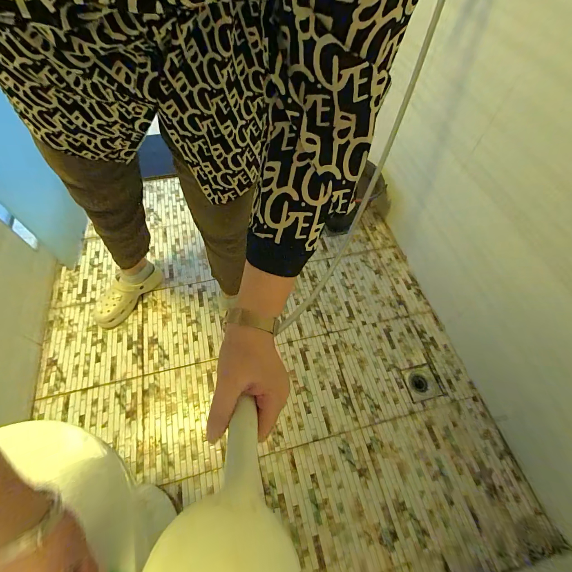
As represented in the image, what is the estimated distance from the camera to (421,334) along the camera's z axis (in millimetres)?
1000

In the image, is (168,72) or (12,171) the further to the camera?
(12,171)

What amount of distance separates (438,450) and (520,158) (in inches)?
31.92

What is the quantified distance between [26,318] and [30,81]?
77.7cm

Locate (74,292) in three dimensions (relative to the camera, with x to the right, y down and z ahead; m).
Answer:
(-0.749, 0.024, 1.053)

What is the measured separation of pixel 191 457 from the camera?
2.663 feet

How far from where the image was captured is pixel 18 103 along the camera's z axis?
442 millimetres

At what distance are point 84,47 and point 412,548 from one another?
3.640 feet

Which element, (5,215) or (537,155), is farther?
(5,215)

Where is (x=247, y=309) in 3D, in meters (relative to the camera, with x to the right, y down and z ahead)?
(-0.038, 0.023, 0.295)

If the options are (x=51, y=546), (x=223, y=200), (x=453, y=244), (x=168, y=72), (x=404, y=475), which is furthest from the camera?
(x=453, y=244)

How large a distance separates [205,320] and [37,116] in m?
0.686

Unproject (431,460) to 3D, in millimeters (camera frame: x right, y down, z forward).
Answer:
(409, 489, 832)

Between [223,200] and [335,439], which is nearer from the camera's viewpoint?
[223,200]

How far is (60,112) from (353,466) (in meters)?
0.988

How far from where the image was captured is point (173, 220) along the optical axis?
4.066ft

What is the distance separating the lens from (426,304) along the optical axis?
1069mm

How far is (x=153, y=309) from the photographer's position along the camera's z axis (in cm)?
103.1

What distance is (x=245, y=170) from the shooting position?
1.697 ft

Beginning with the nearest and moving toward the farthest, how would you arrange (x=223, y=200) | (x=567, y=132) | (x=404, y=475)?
(x=223, y=200) < (x=567, y=132) < (x=404, y=475)

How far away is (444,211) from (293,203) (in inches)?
34.96

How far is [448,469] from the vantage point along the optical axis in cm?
81.8

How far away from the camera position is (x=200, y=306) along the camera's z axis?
1046mm
